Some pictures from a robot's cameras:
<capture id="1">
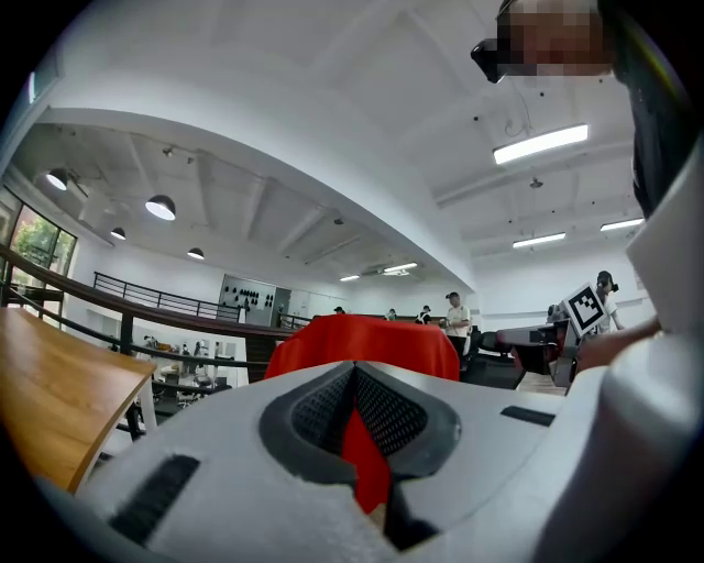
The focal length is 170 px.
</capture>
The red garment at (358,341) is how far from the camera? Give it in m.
0.20
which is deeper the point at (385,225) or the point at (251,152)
point at (385,225)
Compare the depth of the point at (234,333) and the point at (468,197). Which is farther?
point at (468,197)
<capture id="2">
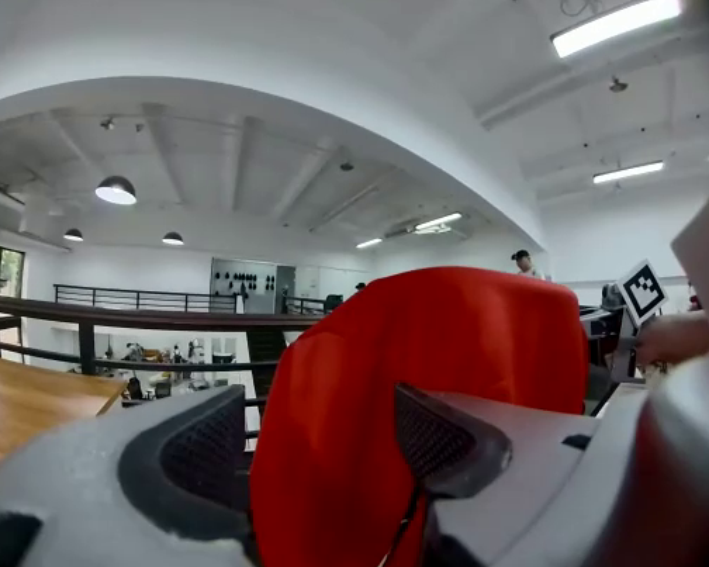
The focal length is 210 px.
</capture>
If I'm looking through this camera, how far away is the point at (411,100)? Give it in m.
1.62
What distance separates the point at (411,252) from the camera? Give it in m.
6.63
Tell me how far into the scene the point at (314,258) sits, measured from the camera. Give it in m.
7.19
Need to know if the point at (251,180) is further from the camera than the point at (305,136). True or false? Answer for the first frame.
true
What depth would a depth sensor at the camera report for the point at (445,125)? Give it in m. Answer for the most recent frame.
1.89
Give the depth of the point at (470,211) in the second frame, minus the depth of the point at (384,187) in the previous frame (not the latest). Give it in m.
3.12
